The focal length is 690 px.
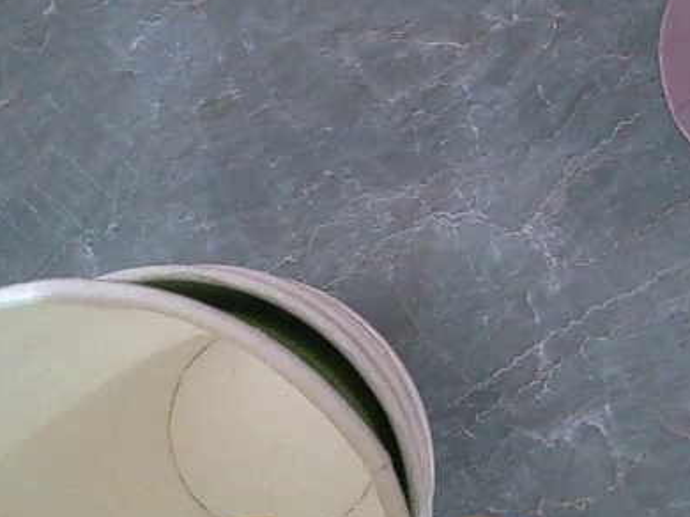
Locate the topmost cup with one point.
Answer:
(64, 439)

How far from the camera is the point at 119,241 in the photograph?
274mm

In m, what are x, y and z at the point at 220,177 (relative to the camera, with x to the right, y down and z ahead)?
(-0.048, -0.031, 0.269)

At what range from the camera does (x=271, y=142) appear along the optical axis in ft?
0.88

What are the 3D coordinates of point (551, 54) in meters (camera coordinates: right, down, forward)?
(0.076, -0.075, 0.255)

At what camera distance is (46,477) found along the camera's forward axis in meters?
0.14

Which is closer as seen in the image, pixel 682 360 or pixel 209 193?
pixel 682 360

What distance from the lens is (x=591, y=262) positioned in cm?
25.0

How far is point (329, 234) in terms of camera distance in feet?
0.86

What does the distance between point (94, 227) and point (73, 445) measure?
0.14 meters

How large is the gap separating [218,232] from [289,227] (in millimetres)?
28

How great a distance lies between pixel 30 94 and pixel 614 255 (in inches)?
9.22

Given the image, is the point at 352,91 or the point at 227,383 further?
the point at 352,91

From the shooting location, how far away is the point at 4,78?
283 mm

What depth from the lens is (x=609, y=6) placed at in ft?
0.83

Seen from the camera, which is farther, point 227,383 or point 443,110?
point 443,110

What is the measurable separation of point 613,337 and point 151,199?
182mm

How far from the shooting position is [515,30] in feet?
0.84
